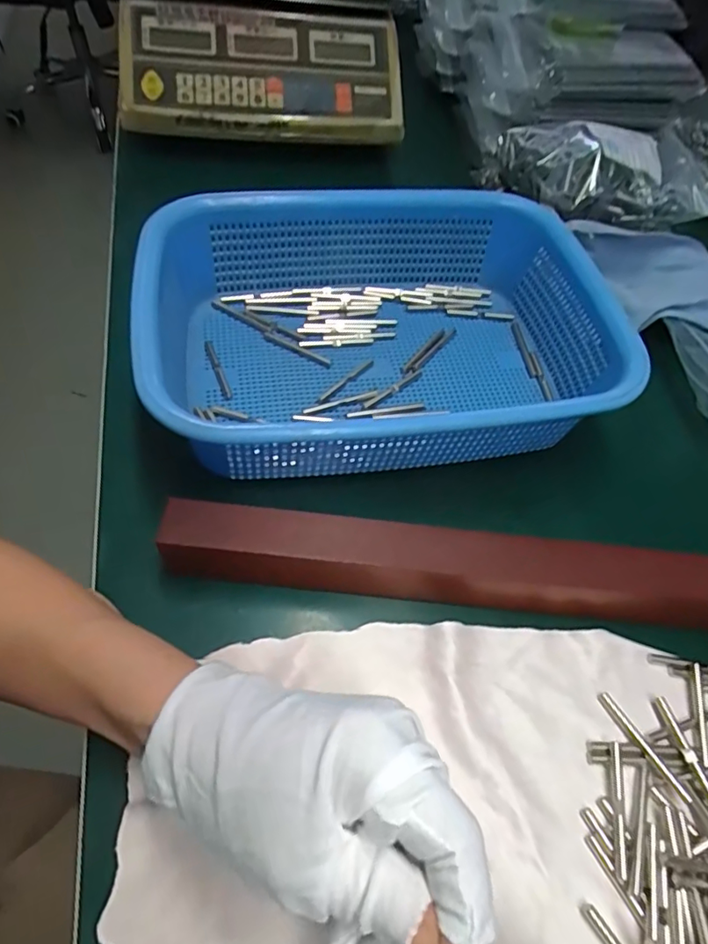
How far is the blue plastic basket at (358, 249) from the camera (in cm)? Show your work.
Edges: (131, 365), (647, 349)
Actual size ≈ 33.6 cm
Size in the image = √((647 - 131)² + (365 - 349)²) = 516 px
Focal length ≈ 540 px
Distance = focal length × actual size / size in the image = 540 × 33.6 / 516 = 35.2 cm
